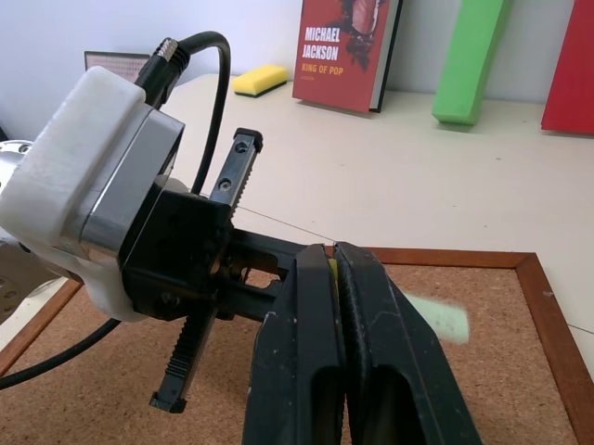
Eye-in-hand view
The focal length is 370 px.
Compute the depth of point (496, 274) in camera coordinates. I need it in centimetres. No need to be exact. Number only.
27
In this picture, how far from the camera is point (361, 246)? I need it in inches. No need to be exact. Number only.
13
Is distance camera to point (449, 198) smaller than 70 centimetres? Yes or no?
Yes
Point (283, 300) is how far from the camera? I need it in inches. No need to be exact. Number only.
3
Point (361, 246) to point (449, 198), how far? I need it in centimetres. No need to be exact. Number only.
11
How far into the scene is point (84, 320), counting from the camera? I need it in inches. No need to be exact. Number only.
11
